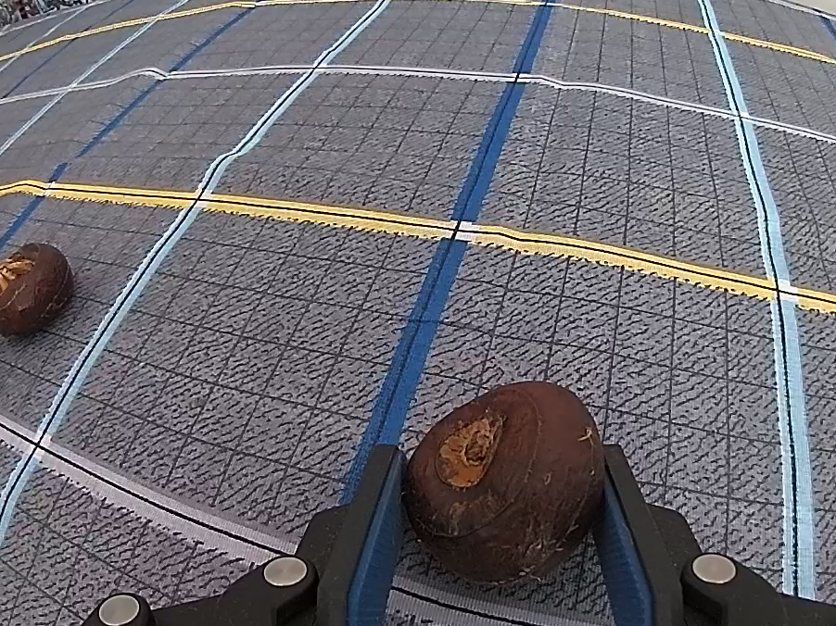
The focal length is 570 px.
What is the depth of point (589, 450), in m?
0.100
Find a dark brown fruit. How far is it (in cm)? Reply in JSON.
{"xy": [502, 482], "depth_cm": 9.7}
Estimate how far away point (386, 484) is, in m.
0.102
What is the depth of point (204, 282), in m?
0.166
